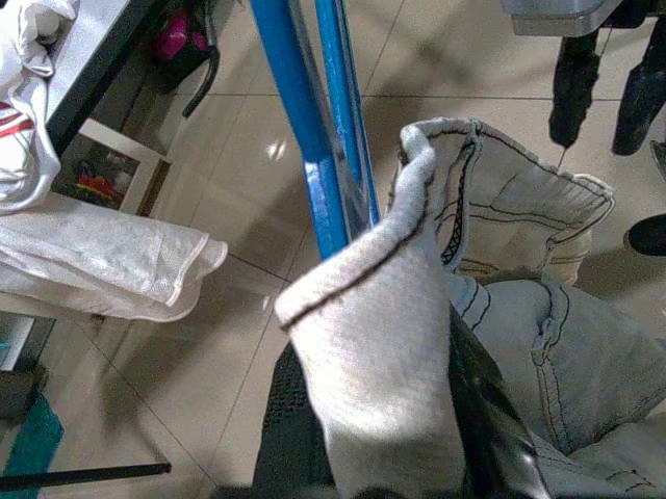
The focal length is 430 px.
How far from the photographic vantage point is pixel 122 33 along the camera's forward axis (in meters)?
0.376

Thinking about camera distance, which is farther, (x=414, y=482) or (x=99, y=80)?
(x=99, y=80)

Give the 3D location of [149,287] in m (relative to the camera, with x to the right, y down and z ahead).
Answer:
(-0.230, 0.044, 0.515)

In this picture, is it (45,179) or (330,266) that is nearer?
(330,266)

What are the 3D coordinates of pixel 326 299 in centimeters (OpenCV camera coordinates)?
(-0.1, 0.6, 5.5)

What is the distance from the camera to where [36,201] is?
0.407 meters

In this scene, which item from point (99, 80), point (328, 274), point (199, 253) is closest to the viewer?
point (328, 274)

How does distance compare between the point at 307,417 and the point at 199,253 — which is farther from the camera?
the point at 199,253

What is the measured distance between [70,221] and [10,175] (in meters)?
0.081

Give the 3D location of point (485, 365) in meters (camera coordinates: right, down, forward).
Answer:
(0.025, 0.019, 0.070)

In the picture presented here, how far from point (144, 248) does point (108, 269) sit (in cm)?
4.8

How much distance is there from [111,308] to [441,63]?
3.057 ft

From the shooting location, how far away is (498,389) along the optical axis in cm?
6.8

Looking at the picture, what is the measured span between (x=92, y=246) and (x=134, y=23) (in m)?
0.244

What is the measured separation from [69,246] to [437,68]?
36.72 inches

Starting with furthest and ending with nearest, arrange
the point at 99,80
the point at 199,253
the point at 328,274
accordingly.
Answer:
1. the point at 199,253
2. the point at 99,80
3. the point at 328,274

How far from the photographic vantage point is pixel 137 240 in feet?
1.679

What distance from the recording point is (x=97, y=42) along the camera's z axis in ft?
1.238

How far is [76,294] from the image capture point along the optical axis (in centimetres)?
51.5

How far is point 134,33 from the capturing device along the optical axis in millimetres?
383

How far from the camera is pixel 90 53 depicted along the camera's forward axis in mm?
380

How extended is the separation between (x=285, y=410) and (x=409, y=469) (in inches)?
0.82

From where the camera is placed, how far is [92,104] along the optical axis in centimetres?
41.1
